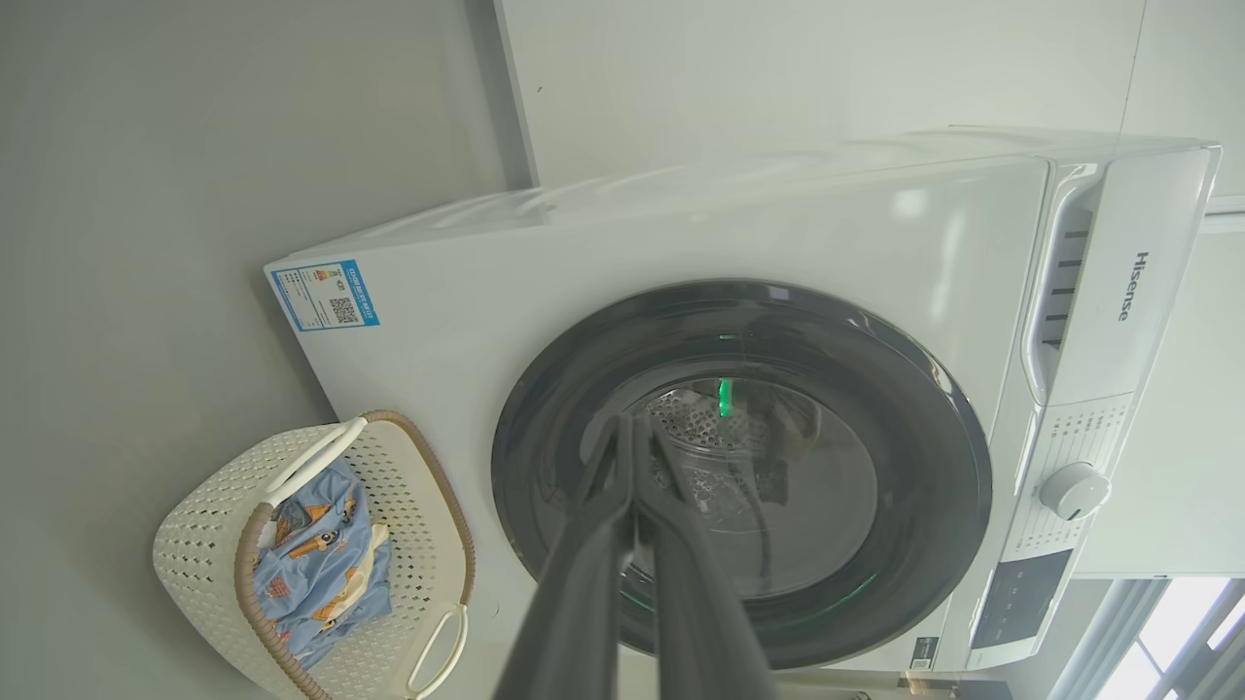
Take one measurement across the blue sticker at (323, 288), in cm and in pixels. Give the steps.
Physical size ~ 6.4 cm
Opposite edges: (320, 265), (329, 328)
Apparent size = sqrt((329 - 320)**2 + (328 - 265)**2) = 64 px
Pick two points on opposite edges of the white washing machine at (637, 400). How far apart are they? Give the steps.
Physical size ~ 75.2 cm
Opposite edges: (331, 400), (1136, 400)
Apparent size = 1136 - 331 = 805 px
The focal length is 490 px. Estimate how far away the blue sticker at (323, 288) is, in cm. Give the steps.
Depth = focal length * physical size / apparent size = 490 * 6.4 / 64 = 49.0 cm
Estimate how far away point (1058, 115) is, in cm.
77.2
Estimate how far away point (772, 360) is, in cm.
40.3
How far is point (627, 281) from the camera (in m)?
0.404
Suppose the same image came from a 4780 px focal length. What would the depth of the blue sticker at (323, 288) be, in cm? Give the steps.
Depth = focal length * physical size / apparent size = 4780 * 6.4 / 64 = 478.0 cm
